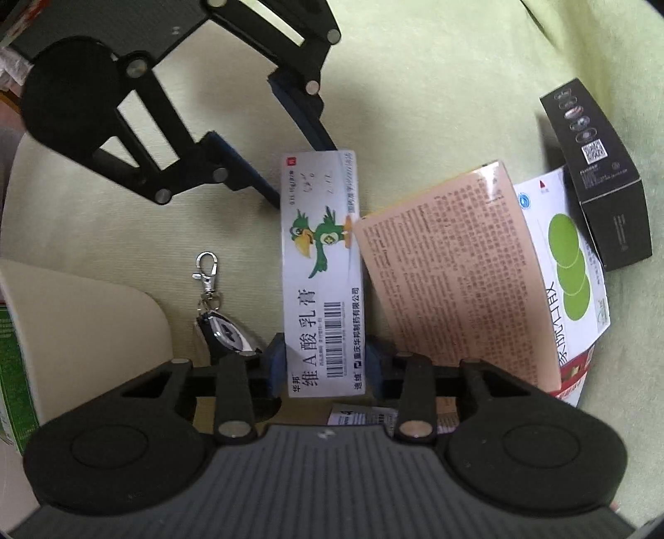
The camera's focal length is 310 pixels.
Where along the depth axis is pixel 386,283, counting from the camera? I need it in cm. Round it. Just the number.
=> 14
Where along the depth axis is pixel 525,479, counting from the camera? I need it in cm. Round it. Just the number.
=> 3
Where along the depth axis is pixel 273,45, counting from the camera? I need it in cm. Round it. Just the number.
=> 11
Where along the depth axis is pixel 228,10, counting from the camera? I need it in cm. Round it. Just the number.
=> 9
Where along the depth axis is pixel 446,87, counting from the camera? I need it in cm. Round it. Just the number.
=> 21
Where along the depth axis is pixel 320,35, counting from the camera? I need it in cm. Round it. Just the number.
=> 11
